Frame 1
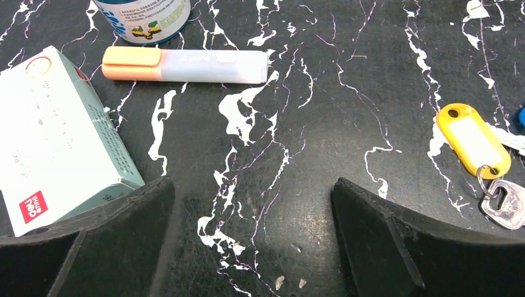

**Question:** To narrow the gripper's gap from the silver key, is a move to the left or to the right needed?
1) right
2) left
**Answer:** 1)

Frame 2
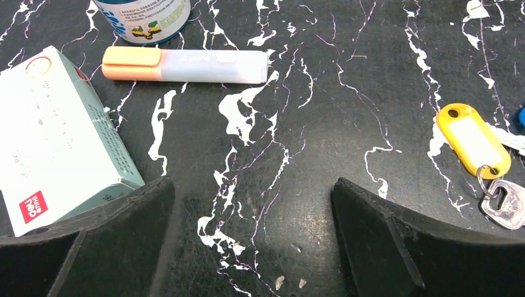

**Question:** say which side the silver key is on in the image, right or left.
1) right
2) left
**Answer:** 1)

